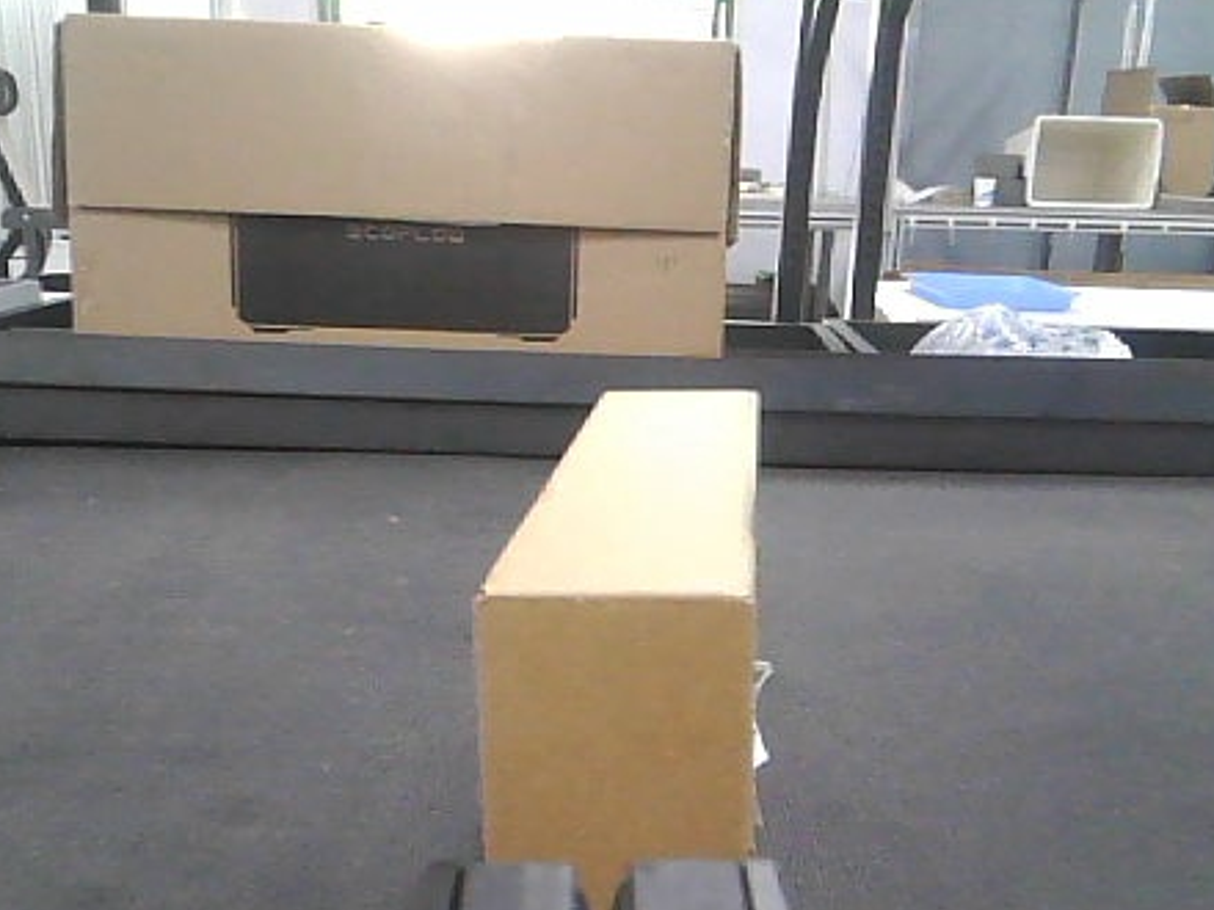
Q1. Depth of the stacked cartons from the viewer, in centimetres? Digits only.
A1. 96.3

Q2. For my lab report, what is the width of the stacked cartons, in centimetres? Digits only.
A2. 21.3

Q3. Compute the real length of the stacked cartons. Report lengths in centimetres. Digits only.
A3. 49.0

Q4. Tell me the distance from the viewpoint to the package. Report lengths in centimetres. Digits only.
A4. 26.1

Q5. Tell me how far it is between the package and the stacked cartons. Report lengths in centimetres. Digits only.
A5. 77.1

